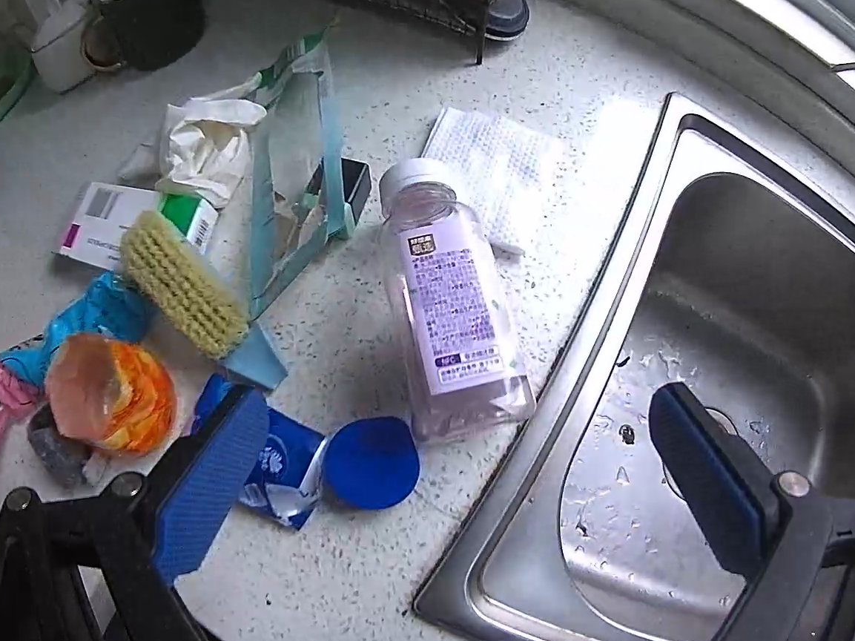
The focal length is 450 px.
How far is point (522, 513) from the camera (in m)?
0.20
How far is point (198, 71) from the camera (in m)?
0.31
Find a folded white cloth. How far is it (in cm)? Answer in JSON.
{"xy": [494, 166], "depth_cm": 27.6}
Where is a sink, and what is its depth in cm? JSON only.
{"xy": [754, 344], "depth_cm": 44.1}
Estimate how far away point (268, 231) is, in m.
0.22
